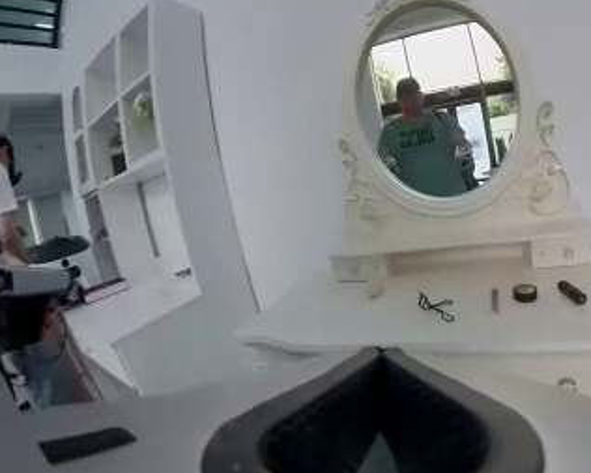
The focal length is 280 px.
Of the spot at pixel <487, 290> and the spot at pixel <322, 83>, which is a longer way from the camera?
spot at pixel <322, 83>
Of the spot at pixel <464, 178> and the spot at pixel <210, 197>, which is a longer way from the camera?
spot at pixel <210, 197>
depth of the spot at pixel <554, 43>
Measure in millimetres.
419
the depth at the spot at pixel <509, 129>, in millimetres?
569
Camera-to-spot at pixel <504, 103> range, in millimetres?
560
